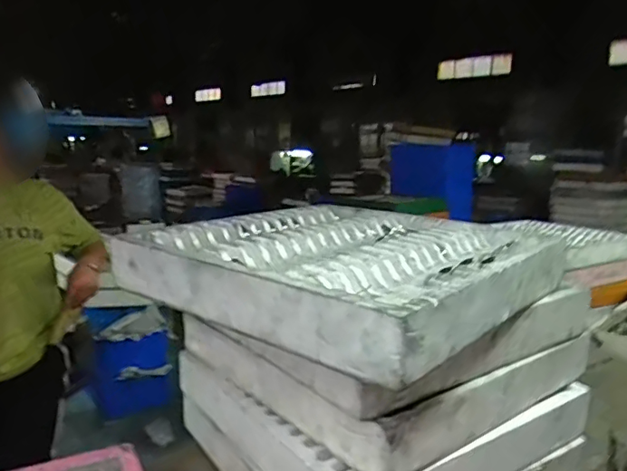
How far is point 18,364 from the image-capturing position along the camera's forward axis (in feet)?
4.777

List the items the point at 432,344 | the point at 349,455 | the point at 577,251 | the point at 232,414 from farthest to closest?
the point at 577,251 > the point at 232,414 > the point at 349,455 > the point at 432,344

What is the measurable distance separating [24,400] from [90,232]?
0.513m

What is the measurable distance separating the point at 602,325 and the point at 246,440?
1.394 m

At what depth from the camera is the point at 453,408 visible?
0.734 metres

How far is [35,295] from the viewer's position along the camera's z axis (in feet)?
4.888

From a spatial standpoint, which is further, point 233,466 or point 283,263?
point 233,466

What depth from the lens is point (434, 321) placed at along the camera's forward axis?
0.552 m

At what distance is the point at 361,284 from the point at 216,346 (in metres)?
0.404

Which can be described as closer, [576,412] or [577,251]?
[576,412]

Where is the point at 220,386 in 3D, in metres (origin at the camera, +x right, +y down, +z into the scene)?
(-0.167, 0.271, 0.955)

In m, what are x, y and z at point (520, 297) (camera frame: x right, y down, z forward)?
(0.308, 0.092, 0.793)

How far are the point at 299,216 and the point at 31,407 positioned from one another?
1.020m

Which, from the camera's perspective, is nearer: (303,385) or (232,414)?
(303,385)

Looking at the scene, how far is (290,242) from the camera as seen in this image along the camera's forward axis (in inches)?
33.33

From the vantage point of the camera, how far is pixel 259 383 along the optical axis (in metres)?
0.849

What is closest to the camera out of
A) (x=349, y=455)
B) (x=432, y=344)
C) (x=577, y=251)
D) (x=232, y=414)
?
(x=432, y=344)

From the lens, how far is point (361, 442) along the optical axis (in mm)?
674

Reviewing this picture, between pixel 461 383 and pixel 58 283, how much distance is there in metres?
1.276

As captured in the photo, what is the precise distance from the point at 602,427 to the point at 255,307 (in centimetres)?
104.5

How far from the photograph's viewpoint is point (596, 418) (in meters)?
1.259

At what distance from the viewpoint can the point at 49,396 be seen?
5.082ft

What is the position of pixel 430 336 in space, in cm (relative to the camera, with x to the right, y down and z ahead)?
(12.2, 10.5, 55.3)
